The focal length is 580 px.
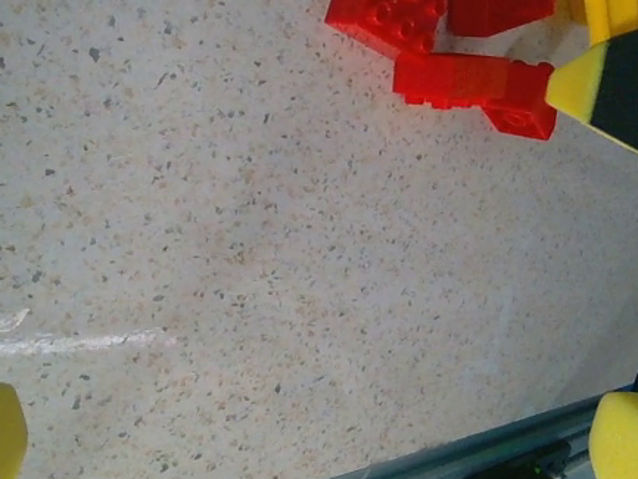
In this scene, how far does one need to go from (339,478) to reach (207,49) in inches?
10.09

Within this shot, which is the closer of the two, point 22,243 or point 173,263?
point 22,243

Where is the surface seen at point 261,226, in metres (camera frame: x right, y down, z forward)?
(-0.025, -0.006, 0.243)

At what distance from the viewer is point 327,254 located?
0.908 ft

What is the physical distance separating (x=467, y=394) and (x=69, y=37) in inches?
14.03

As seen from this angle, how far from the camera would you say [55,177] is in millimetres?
179

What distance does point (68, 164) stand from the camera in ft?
0.592

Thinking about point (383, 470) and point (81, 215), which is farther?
point (383, 470)

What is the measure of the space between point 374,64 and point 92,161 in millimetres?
136

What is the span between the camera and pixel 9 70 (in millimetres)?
161

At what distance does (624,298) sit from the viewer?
598 mm

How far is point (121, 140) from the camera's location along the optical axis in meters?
0.190

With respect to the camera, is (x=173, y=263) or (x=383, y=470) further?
(x=383, y=470)

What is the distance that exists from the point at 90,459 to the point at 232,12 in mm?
177

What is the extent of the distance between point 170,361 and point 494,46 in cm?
23.9

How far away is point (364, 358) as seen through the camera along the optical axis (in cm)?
32.3

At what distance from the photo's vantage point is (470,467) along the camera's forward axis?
46.5 cm

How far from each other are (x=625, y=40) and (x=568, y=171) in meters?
0.204

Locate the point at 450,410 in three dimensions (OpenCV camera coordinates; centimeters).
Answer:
(9.1, 11.9, 41.1)

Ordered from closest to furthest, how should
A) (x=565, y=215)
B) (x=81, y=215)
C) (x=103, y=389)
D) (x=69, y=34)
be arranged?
(x=69, y=34)
(x=81, y=215)
(x=103, y=389)
(x=565, y=215)

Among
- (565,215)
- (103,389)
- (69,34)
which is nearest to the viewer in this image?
(69,34)

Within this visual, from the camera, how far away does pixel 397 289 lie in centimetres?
32.4

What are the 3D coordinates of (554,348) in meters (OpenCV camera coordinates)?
(0.204, 0.094, 0.510)
